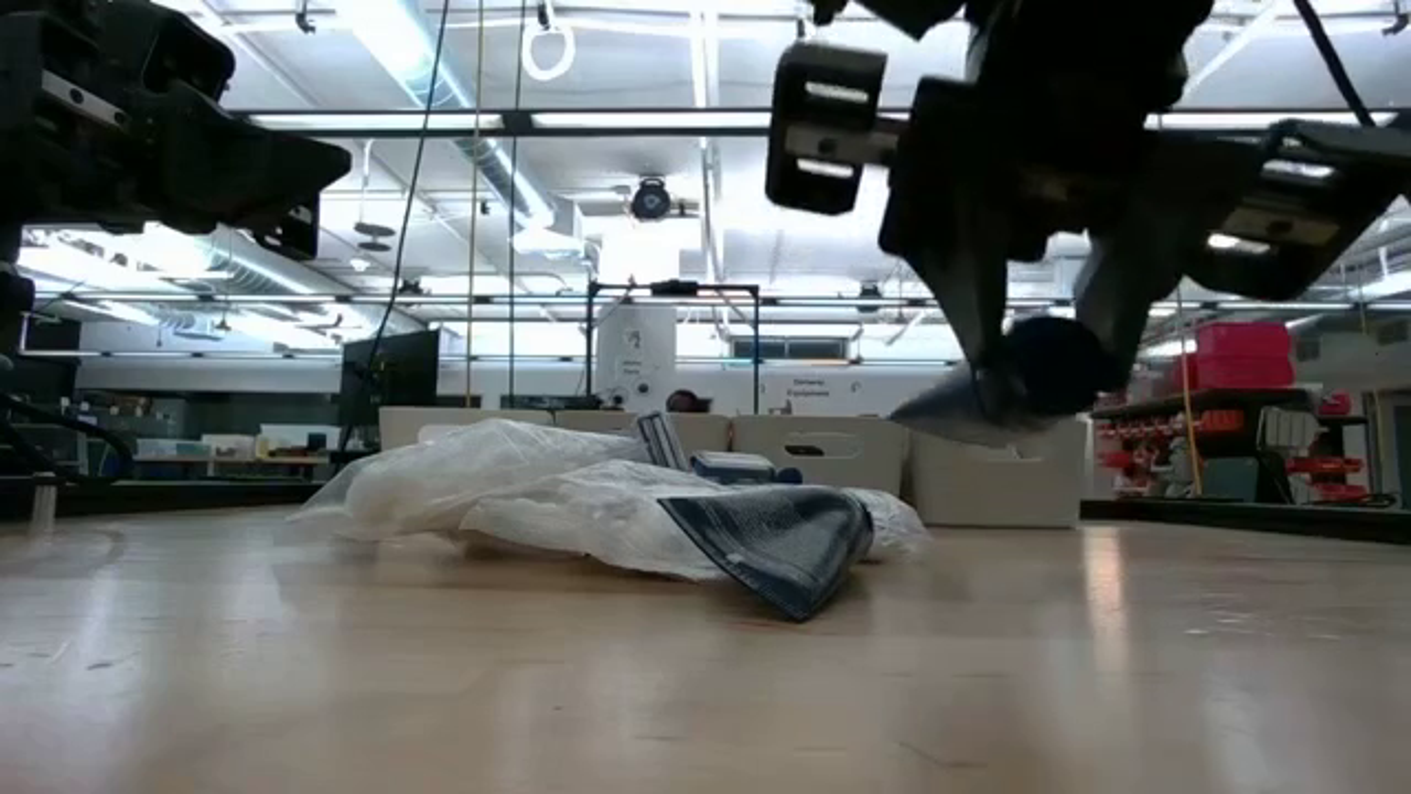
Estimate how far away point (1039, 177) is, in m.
0.232
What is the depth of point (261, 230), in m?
0.408
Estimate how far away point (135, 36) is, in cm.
36.5
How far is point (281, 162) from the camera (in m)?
0.367
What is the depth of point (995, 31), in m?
0.227
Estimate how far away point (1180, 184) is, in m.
0.200
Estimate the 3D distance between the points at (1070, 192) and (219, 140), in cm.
39.5
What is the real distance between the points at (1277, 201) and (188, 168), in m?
0.456
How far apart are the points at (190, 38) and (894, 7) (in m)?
0.369
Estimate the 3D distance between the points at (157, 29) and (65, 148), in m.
0.089
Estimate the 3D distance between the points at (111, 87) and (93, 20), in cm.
8.7
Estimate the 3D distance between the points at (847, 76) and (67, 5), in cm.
44.3
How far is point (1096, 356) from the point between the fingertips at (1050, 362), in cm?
1.6
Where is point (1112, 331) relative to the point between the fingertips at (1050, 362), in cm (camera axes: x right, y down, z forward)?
1.5, -0.8, -0.1
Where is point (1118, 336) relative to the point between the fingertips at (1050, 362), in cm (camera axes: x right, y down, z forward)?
1.6, -0.7, -0.3
